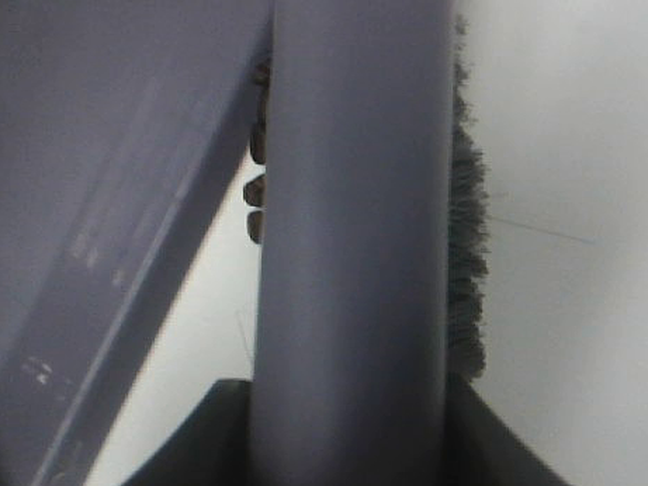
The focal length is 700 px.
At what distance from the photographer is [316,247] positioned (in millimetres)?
99

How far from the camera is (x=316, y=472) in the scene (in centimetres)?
9.4

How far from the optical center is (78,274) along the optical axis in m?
0.184

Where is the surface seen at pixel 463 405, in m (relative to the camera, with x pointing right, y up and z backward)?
(0.021, -0.024, -0.105)

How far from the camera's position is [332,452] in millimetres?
94

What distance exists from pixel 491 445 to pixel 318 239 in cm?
3.6

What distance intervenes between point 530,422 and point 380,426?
105mm

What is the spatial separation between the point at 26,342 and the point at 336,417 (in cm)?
12.0

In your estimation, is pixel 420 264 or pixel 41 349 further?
pixel 41 349

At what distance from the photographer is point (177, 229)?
183 mm

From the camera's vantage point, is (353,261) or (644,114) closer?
(353,261)

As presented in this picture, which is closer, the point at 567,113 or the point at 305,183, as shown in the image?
the point at 305,183

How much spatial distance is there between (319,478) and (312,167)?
43 mm

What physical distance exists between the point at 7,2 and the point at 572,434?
0.187 metres

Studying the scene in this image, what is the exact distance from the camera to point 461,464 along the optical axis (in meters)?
0.094

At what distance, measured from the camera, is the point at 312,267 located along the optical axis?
99mm

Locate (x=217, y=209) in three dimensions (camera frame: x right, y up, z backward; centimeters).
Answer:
(-2.8, 0.9, -18.3)

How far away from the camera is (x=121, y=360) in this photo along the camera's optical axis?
0.185m

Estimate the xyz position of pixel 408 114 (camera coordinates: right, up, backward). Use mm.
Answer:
(12, 19, -103)

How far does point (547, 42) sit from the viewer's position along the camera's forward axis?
0.603 ft

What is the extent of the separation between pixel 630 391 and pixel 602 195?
0.052 metres
